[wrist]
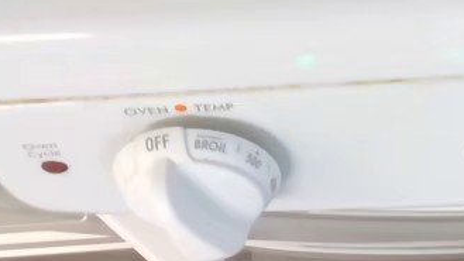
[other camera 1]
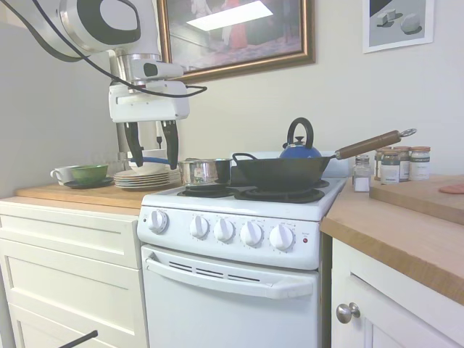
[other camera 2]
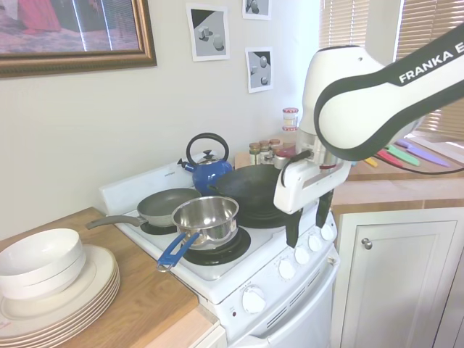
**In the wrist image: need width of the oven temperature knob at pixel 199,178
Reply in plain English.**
Approximately 5.4 cm.

